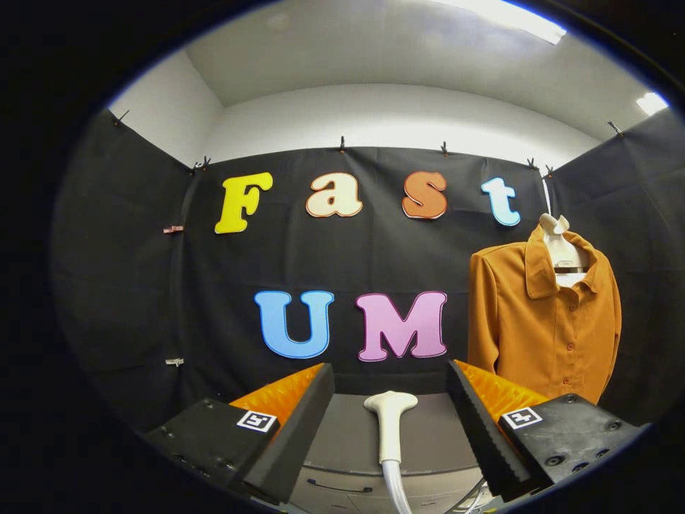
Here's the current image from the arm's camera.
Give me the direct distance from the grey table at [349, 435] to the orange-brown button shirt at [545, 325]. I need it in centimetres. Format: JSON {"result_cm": 45.6}
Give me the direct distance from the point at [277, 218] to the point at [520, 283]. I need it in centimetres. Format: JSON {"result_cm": 92.0}
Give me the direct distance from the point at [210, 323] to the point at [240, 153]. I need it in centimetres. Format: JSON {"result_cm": 103.6}
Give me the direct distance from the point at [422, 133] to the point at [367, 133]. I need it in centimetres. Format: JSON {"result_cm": 29.7}
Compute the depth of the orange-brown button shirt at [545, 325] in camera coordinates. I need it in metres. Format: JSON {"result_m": 0.293}
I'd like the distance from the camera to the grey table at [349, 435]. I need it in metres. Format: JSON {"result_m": 0.328}
